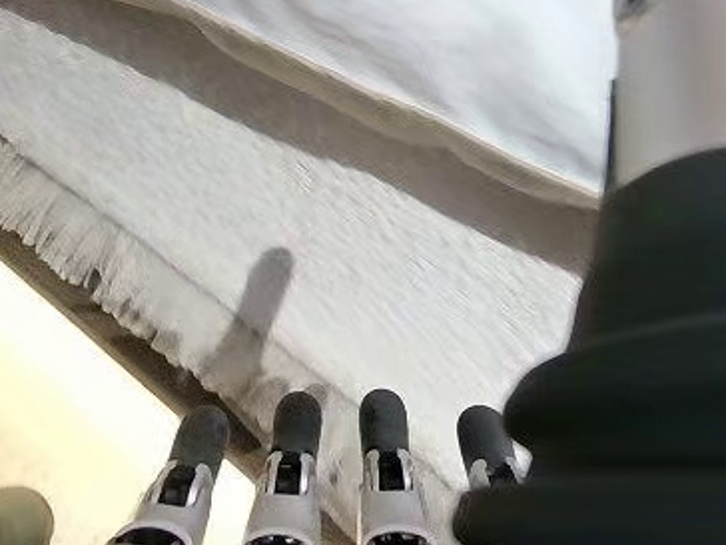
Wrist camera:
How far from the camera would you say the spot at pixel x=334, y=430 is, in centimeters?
Looks like 29.8 cm.

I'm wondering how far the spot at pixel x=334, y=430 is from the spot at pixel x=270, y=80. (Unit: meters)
Roughly 0.164 m in a straight line.

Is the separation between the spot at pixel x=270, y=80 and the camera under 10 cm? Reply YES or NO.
NO

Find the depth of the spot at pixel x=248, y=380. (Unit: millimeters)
Roughly 302 mm from the viewpoint.

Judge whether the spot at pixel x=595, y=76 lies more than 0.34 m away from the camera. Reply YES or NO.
NO

